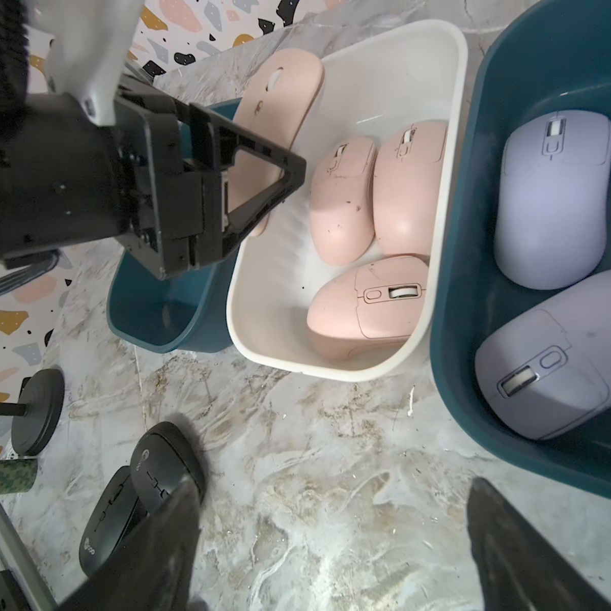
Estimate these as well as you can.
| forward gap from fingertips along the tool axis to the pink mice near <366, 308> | 145mm. |
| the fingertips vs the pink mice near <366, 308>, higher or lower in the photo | Lower. |
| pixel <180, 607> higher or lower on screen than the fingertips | Lower. |
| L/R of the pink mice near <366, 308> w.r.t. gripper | Right. |
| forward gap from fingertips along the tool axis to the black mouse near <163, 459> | 156mm. |
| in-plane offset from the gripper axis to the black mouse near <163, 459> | Left 158mm, then down 170mm. |
